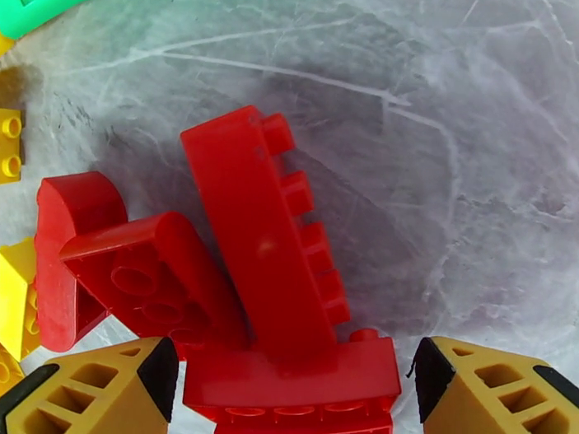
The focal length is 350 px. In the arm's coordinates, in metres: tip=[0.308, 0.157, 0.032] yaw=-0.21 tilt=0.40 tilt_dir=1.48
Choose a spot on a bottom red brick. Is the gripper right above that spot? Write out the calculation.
Bottom red brick: at (235, 386)
Where the gripper would land: (300, 359)
Offset right in the picture ≈ -0.019 m
Offset up in the picture ≈ -0.010 m
Picture right, in the arm's axes = (cos(yaw), sin(yaw)) = (cos(-0.21), sin(-0.21)) = (0.978, -0.208)
Picture up, in the arm's axes = (-sin(yaw), cos(yaw)) = (0.208, 0.978)
Move = offset right × picture right + offset up × picture up = -0.019 × (0.978, -0.208) + (-0.010) × (0.208, 0.978) = (-0.021, -0.006) m
Goal = tip + move = (0.308, 0.157) + (-0.021, -0.006) = (0.287, 0.151) m
Distance to move = √((-0.021)² + (-0.006)²) = 0.022 m
Lined up (within 0.02 m)? 0.022 ≥ 0.02, so no
